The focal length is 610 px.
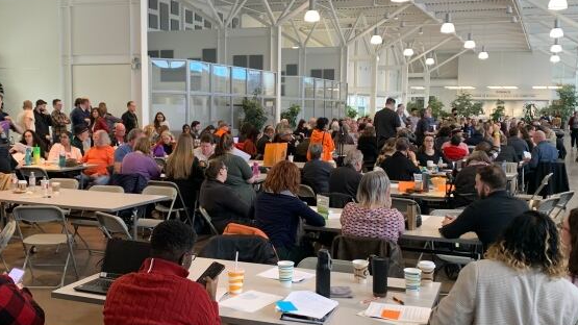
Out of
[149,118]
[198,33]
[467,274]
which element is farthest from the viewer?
[198,33]

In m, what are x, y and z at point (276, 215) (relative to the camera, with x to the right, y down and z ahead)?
(-0.09, 0.38, 4.41)

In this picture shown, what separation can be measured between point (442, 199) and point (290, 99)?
46.0 feet

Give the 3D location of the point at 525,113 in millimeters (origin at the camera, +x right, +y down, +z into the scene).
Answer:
(12149, -2543, 31380)

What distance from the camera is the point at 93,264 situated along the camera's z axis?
600 centimetres

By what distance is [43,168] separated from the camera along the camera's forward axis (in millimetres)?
7958

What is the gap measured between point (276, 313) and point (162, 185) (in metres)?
4.12

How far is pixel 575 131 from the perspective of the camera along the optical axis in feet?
71.7

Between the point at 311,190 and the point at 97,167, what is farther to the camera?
the point at 97,167

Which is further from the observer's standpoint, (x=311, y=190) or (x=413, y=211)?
(x=311, y=190)

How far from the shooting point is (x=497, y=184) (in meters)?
4.01

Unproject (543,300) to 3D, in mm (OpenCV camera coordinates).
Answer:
(908, 493, 2182)

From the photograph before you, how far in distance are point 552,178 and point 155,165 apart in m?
5.48

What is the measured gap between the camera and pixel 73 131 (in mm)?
10949

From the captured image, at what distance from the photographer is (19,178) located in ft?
26.9

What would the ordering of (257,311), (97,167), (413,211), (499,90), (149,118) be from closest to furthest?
1. (257,311)
2. (413,211)
3. (97,167)
4. (149,118)
5. (499,90)

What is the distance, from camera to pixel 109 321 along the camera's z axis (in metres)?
2.18

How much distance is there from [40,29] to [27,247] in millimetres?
9811

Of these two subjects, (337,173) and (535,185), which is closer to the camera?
(337,173)

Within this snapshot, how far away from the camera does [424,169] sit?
768 cm

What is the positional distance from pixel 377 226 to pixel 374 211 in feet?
0.33

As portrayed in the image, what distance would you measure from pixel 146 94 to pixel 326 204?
8.59m

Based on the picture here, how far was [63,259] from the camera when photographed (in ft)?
20.3
